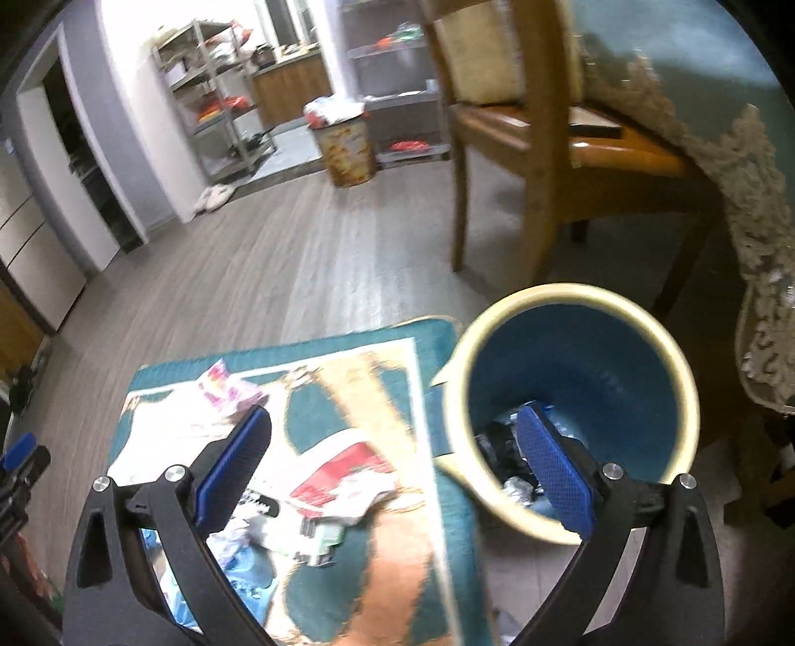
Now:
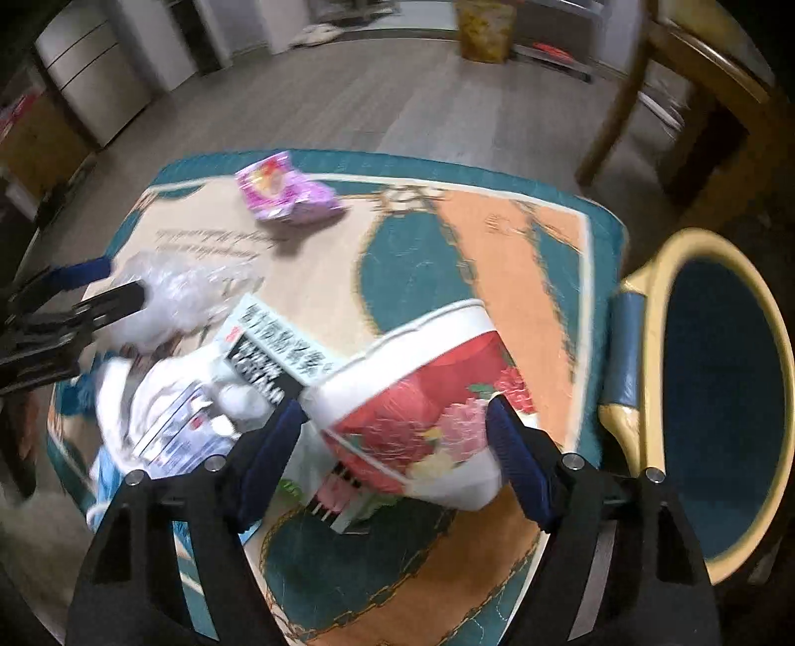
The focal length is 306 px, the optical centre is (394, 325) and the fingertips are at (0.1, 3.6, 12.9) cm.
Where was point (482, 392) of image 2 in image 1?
[359, 469]
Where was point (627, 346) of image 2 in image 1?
[442, 419]
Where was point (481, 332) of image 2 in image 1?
[353, 443]
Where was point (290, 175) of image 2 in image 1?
[229, 380]
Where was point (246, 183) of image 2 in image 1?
[204, 388]
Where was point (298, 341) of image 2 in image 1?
[263, 477]
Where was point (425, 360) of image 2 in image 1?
[324, 461]
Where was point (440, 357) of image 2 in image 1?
[333, 458]
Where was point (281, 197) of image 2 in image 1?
[228, 396]
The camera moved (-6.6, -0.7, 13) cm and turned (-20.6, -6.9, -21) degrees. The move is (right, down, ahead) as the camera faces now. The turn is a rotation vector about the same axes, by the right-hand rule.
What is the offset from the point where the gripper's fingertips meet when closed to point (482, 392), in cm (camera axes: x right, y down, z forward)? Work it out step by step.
Same point in image 1: (359, 469)
Lens distortion: too large to triangulate
Depth: about 11.3 cm
Right of the camera: about 3.4 cm
Down from the camera: about 2.6 cm
From the fingertips = (right, down, depth) - fingertips = (3.4, 2.6, 11.3) - (0.1, 3.6, 12.9) = (3.3, -1.0, -1.6) cm
Between the fingers? maybe
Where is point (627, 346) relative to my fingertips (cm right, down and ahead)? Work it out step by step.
Same point in image 1: (442, 419)
Lens distortion: too large to triangulate
Depth: about 12.4 cm
Right of the camera: about 12.0 cm
Down from the camera: about 1.1 cm
From the fingertips = (right, down, depth) - fingertips = (12.0, 1.1, 12.4) - (0.1, 3.6, 12.9) = (11.9, -2.5, -0.5) cm
Between the fingers? no
